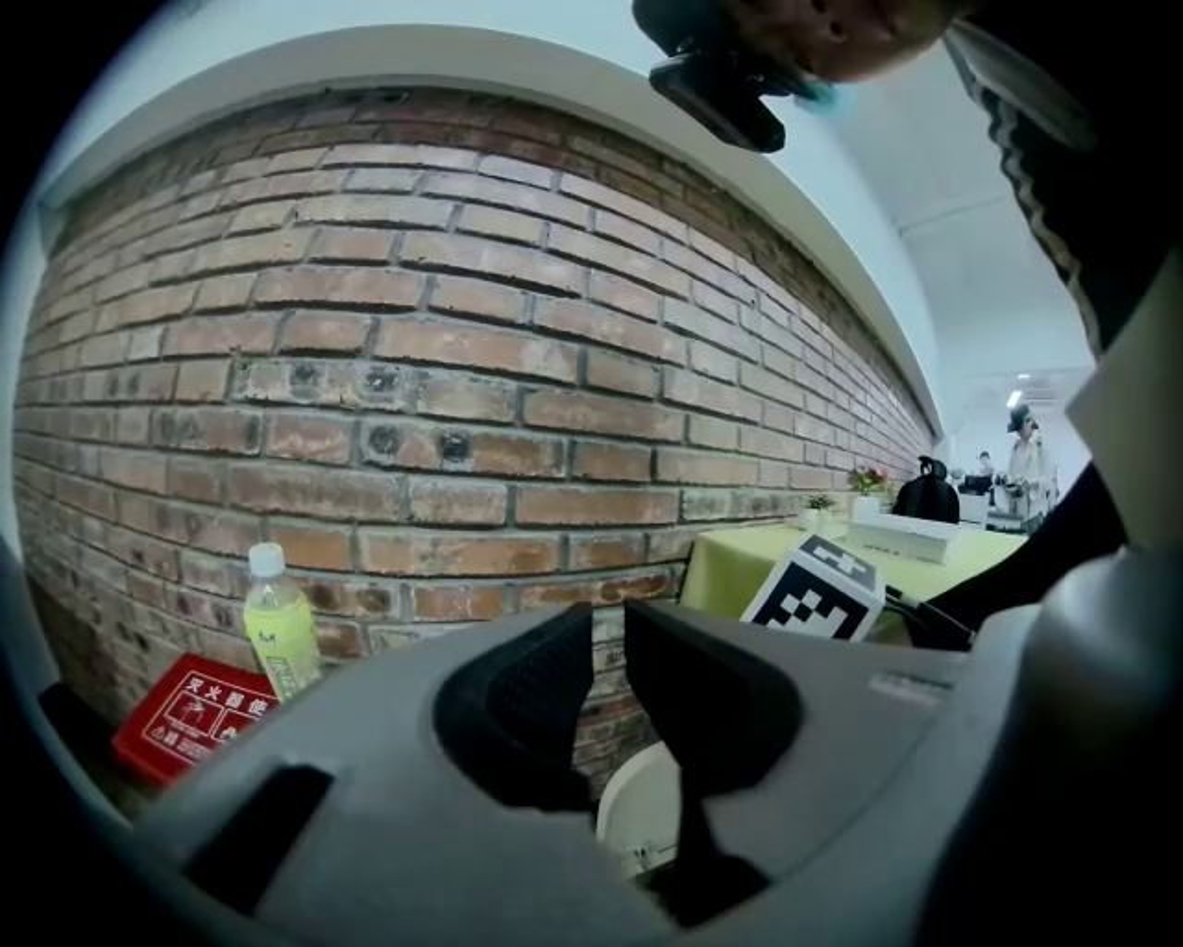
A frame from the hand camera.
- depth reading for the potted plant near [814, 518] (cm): 41.9
